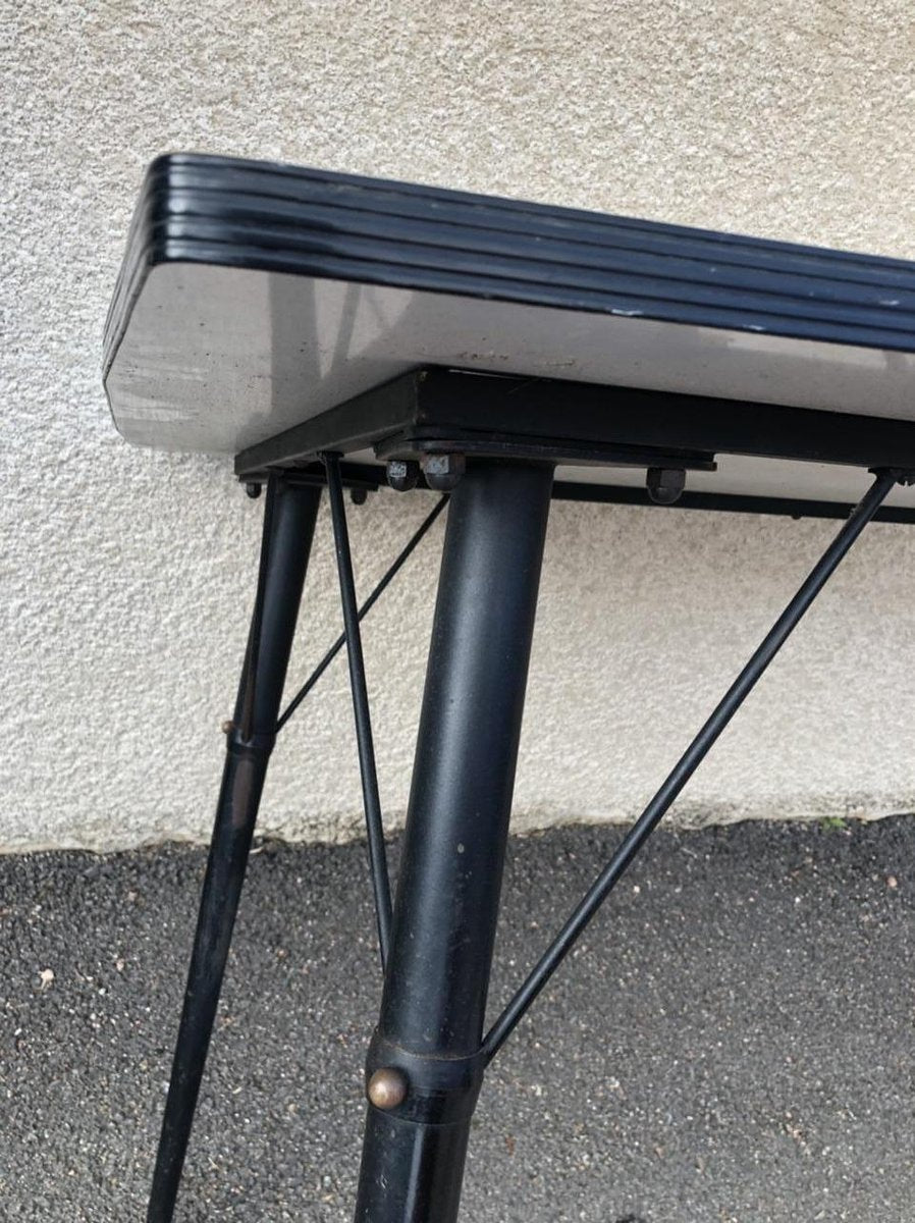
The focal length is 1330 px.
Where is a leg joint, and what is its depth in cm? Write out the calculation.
Pixel: (422, 1082)
Edge pixels: (366, 1071), (479, 1094)
Size in the image = sqrt((479 - 366)^2 + (1094 - 1071)^2) = 115 px
Real size: about 4.3 cm
Distance from the camera = focal length * real size / size in the image = 1330 * 4.3 / 115 = 49.7 cm
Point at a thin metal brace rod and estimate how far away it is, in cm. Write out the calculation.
Pixel: (688, 763)
Edge pixels: (487, 1062), (893, 470)
Size in the image = sqrt((893 - 487)^2 + (1062 - 470)^2) = 718 px
Real size: about 30.1 cm
Distance from the camera = focal length * real size / size in the image = 1330 * 30.1 / 718 = 55.8 cm
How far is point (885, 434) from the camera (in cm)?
53.2
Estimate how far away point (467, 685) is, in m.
0.504
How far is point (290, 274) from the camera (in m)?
0.375
